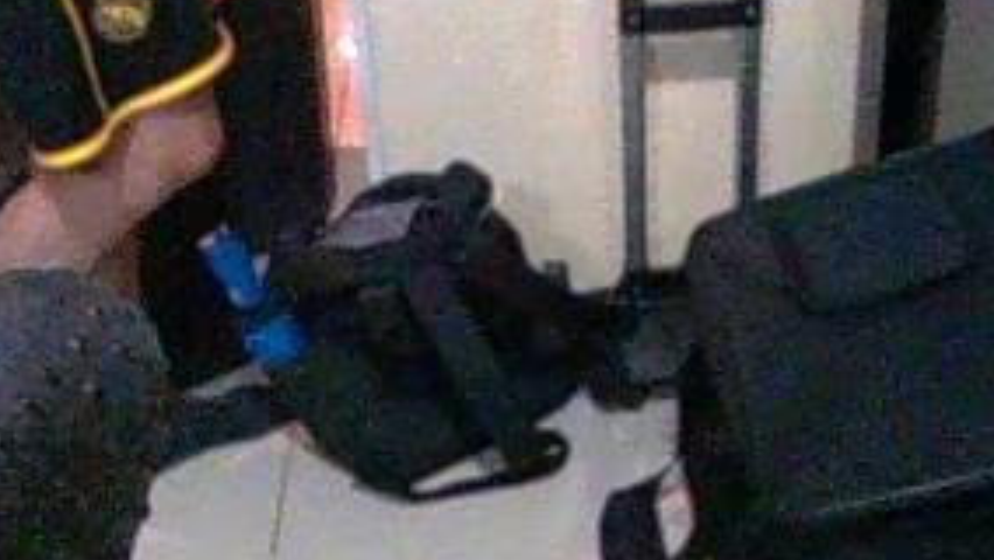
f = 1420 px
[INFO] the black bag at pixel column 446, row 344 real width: 26 cm
